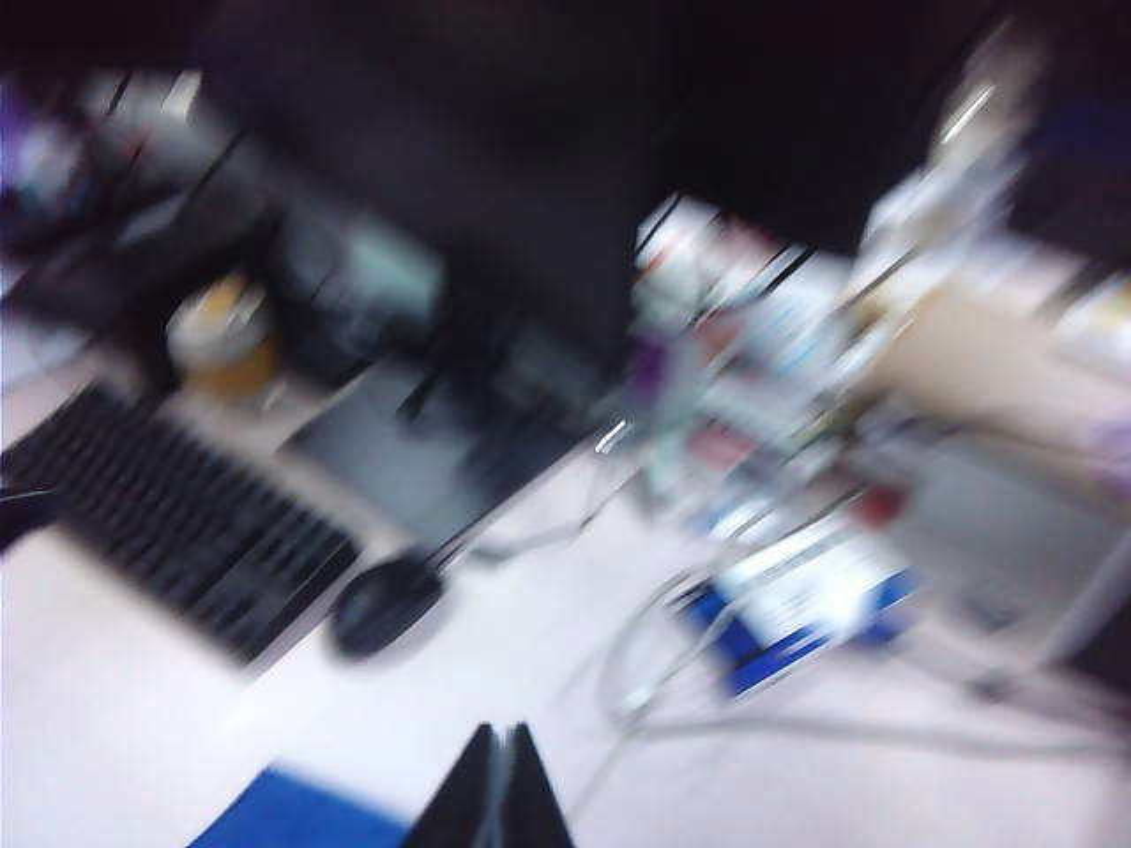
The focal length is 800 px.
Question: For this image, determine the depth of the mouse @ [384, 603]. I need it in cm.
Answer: 66.3 cm from the camera.

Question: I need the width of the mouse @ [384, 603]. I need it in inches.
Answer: Approximately 2.4 in.

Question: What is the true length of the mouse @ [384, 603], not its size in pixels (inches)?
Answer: close to 4.2 in

